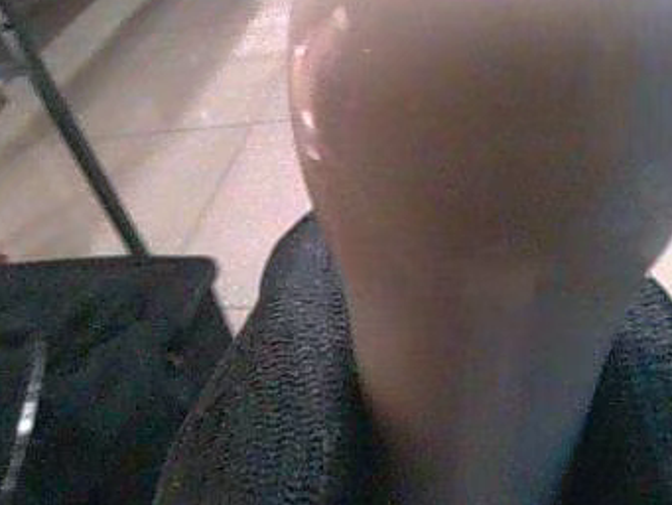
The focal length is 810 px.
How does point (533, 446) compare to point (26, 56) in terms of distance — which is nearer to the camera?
point (533, 446)

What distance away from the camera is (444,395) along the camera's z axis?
61mm

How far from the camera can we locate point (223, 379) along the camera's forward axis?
73mm

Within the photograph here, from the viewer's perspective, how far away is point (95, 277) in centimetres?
98.5

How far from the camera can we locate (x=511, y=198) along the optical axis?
62 millimetres

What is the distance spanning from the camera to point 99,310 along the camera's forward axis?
0.892 meters

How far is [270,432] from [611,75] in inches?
1.51

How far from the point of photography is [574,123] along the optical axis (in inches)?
2.35

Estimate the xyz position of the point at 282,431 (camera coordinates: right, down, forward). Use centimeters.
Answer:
(-0.4, 1.4, 6.6)

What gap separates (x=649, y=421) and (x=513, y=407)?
16mm

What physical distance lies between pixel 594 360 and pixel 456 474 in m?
0.015

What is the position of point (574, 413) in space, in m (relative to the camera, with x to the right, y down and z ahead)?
(0.018, 0.012, 0.063)

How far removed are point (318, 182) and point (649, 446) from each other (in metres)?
0.035

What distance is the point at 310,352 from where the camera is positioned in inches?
2.75

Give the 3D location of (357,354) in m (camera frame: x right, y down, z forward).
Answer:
(0.002, 0.008, 0.064)

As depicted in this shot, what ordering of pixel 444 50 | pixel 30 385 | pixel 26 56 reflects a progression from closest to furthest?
pixel 444 50
pixel 30 385
pixel 26 56

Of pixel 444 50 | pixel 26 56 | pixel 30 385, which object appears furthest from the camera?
pixel 26 56

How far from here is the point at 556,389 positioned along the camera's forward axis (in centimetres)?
6.1

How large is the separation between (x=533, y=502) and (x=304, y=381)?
21mm

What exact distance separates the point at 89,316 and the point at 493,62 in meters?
0.872

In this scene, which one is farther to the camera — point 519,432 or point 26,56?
point 26,56

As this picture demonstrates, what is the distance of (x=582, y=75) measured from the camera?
2.31 inches

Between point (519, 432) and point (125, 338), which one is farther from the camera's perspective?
point (125, 338)
